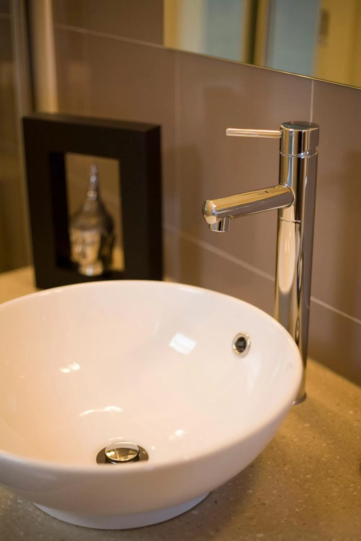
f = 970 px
Input: Let me know the depth of the tall chrome faucet. Give it in m. Round it.
Output: About 1.1 meters.
Input: Let me know the depth of the chrome sink drain stopper at (x=121, y=453). Give it in m. Round it.
Output: About 1.1 meters.
Input: Let me know the depth of the silver ornament in picture. Give it in m. Round it.
Output: About 1.4 meters.
